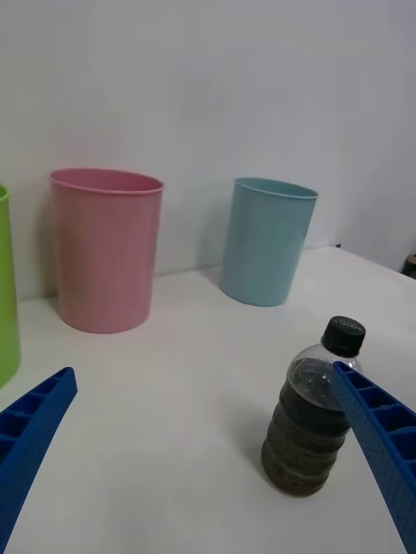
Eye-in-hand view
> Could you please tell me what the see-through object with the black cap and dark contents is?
A plastic bottle.
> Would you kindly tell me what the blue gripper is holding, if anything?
The gripper is open and does not appear to be holding anything.
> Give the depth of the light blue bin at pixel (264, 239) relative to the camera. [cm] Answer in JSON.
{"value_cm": 61.7}
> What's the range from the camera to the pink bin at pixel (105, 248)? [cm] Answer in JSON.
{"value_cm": 46.3}
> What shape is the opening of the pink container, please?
The opening of the pink container is round.
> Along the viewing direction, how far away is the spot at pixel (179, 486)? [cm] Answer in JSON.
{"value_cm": 32.5}
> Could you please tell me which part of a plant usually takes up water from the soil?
The roots usually take up water from the soil.
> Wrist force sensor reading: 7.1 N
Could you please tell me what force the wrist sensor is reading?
The wrist force sensor is reading 7.1 N.
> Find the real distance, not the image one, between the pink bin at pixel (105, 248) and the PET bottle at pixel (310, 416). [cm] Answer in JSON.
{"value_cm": 32.7}
